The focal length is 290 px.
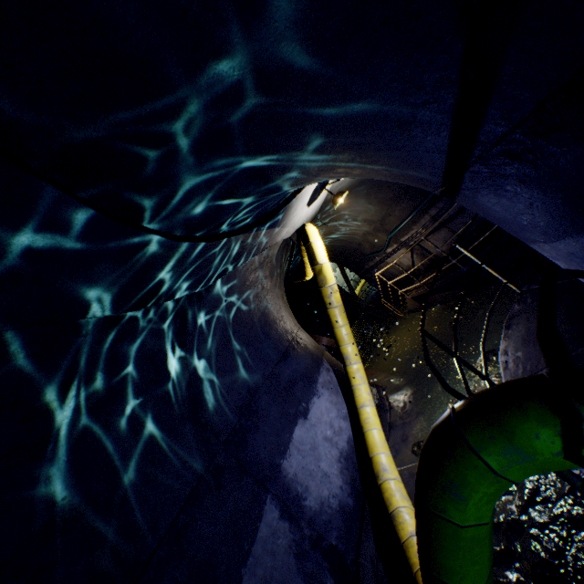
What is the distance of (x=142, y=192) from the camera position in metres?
1.87

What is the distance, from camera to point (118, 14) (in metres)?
0.98

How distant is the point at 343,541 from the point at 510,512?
2298 millimetres

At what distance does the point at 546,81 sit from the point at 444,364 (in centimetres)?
670

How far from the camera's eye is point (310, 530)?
413 centimetres

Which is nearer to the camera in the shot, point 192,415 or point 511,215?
point 511,215

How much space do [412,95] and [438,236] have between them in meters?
7.86

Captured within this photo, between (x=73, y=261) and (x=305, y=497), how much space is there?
4559 mm

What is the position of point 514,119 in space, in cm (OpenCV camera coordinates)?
(117, -91, 153)

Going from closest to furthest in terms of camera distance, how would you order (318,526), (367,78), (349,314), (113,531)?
(367,78) → (113,531) → (318,526) → (349,314)

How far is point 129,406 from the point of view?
10.0ft

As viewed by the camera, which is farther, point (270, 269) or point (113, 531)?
point (270, 269)

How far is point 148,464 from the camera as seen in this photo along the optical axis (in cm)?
314

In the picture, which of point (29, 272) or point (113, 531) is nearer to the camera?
point (29, 272)

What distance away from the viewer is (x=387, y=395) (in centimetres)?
730

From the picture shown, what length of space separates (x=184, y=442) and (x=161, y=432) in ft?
1.33

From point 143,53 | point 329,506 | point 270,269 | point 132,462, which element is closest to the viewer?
point 143,53

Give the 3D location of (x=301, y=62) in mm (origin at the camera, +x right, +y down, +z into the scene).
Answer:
(45, -1072, 1364)

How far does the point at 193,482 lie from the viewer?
11.6ft

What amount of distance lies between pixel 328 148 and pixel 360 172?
567 millimetres

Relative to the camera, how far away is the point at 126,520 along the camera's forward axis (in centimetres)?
270

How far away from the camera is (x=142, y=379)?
3.27m

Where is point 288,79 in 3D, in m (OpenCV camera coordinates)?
(-0.02, -1.05, 1.45)
